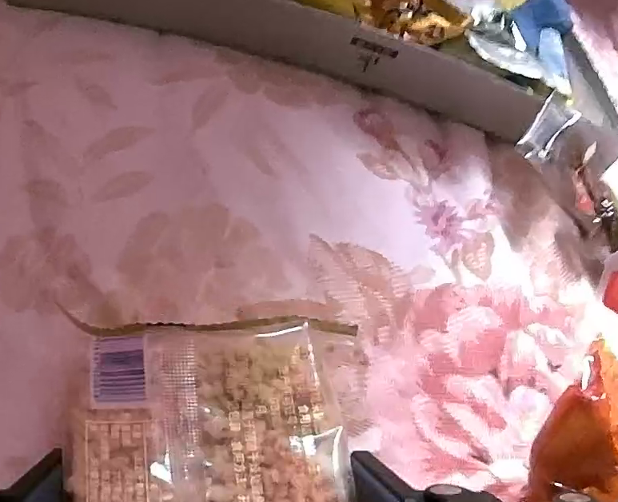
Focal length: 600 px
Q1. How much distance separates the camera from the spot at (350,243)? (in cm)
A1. 24.5 cm

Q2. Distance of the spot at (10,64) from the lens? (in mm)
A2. 230 mm

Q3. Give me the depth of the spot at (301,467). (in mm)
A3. 132 mm

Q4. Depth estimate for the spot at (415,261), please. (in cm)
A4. 25.5 cm

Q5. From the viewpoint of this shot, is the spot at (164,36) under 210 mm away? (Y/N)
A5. N

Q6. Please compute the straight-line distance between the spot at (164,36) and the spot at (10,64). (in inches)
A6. 3.1 in

